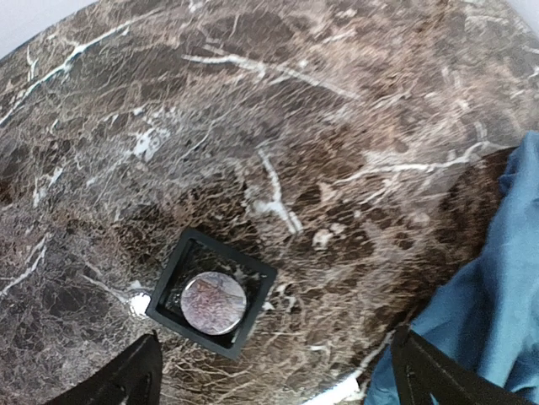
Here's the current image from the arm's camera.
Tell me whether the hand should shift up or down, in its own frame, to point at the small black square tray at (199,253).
The gripper should go down.
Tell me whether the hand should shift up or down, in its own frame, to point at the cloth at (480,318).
Move down.
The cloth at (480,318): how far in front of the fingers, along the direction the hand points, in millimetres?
About 48 mm along the axis.
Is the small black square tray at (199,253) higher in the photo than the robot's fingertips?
Yes.
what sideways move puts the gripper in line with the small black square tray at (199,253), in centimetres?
From here, 5.1 cm to the left.
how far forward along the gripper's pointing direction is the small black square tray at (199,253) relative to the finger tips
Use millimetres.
Around 107 mm forward.
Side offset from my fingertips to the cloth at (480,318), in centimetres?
Something like 15.4 cm to the right.
